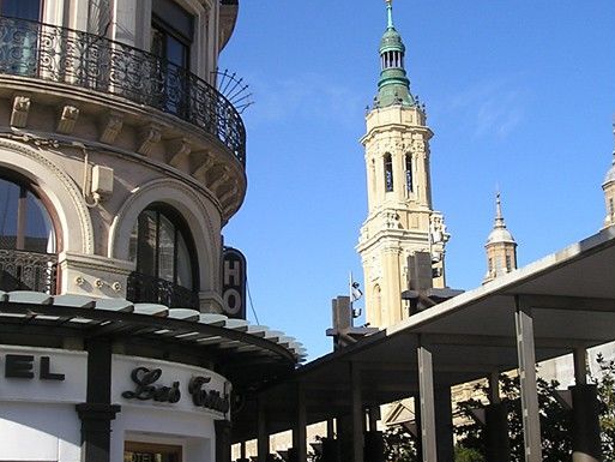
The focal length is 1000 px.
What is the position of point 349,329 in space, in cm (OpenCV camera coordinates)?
(97, 227, 2292)

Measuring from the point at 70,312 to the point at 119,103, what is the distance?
4.03m

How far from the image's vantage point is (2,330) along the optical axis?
50.0 ft

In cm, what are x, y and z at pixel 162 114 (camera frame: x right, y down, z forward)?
(-253, -203, 1763)

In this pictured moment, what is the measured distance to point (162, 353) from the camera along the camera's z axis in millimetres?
16872

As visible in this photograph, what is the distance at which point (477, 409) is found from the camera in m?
23.8

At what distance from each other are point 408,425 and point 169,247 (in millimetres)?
11996

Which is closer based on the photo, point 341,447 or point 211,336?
point 211,336

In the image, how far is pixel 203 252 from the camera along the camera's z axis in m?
19.2

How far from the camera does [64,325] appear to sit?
15.4m

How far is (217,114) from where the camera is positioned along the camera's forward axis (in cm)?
1938

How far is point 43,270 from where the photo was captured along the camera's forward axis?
16280 millimetres

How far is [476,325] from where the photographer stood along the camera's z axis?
19.5m

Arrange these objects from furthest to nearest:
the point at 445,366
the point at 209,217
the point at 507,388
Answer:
1. the point at 507,388
2. the point at 445,366
3. the point at 209,217

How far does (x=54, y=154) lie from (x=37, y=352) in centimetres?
346

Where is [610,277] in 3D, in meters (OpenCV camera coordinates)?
(4.96, 0.76, 16.14)

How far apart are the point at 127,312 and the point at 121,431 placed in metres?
2.28

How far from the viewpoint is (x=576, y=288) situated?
16.8m

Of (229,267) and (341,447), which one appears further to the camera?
(341,447)

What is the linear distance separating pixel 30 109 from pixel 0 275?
2837mm

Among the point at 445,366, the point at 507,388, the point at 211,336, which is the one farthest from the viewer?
the point at 507,388

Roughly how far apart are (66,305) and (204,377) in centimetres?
367
